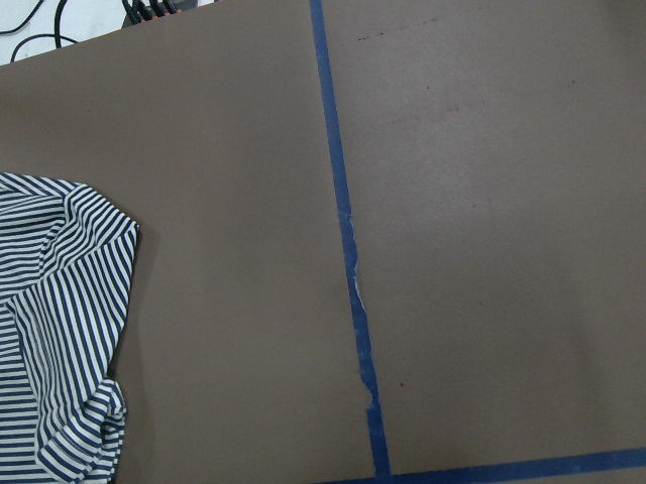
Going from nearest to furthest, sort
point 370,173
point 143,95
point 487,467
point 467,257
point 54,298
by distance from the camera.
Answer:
1. point 487,467
2. point 467,257
3. point 370,173
4. point 54,298
5. point 143,95

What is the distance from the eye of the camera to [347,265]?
1.083ft

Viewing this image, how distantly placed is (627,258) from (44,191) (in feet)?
1.461

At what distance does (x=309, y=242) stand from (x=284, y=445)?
0.139 meters

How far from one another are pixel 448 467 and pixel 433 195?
6.95 inches

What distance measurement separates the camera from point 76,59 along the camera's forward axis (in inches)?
17.25

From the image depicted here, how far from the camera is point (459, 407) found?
29.2 cm

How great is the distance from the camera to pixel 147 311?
0.359 metres

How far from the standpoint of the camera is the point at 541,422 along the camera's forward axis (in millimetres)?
280

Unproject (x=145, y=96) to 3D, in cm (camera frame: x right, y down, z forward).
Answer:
(-15.6, -12.7, 40.9)

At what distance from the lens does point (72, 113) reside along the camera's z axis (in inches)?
16.66

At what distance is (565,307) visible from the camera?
29.3 cm

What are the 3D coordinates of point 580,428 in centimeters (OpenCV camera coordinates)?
(15.1, 11.1, 27.5)

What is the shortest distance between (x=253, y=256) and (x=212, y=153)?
0.315ft

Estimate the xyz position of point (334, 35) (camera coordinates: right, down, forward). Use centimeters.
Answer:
(0.8, -16.8, 38.1)

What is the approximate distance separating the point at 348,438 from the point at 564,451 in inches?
5.06

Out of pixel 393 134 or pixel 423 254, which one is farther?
pixel 393 134

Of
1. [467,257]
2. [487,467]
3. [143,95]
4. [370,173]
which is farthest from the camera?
[143,95]

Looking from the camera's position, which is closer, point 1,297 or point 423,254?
point 423,254

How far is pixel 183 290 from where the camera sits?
0.355m

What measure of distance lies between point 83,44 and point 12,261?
21.2 centimetres

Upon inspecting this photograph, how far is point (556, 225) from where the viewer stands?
1.005 feet

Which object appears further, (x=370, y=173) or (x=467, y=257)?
(x=370, y=173)
